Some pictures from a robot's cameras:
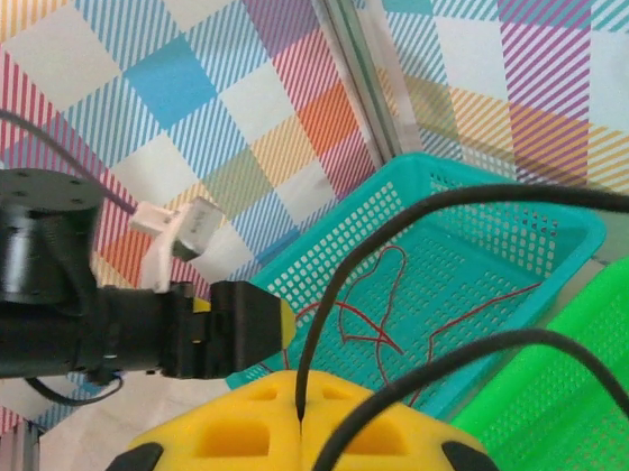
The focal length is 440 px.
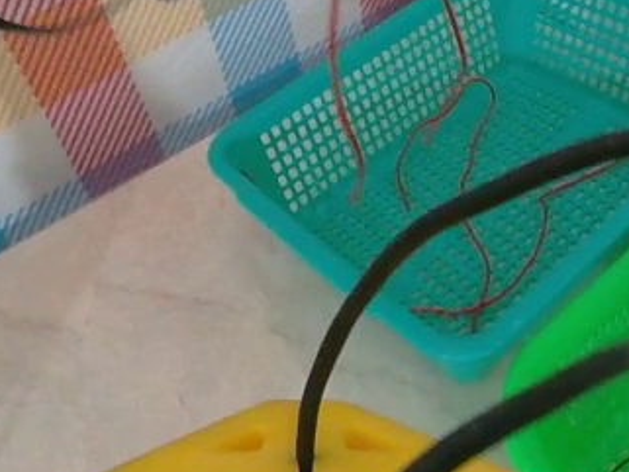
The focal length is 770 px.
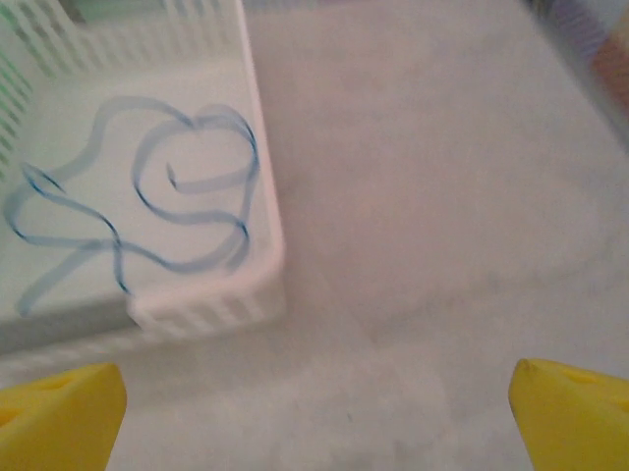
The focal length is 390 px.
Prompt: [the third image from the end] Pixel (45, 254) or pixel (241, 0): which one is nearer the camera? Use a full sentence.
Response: Depth-wise, of pixel (45, 254) and pixel (241, 0), the nearer is pixel (45, 254).

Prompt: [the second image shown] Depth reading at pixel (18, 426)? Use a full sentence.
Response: By my estimate, pixel (18, 426) is 22.0in from the camera.

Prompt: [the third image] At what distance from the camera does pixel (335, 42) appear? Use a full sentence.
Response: Looking through the camera, pixel (335, 42) is about 14.8in away.

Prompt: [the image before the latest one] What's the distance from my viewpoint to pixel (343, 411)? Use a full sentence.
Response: Pixel (343, 411) sits 3.5in from the camera.

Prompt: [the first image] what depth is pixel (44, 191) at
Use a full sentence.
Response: From the lens, pixel (44, 191) is about 9.0in away.

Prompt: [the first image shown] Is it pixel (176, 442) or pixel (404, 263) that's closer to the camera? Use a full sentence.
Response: Looking at pixel (176, 442) and pixel (404, 263), what sits nearer the lens is pixel (176, 442).

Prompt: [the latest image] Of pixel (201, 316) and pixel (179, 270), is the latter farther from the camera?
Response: Yes

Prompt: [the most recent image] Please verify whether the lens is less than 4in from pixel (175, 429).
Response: No

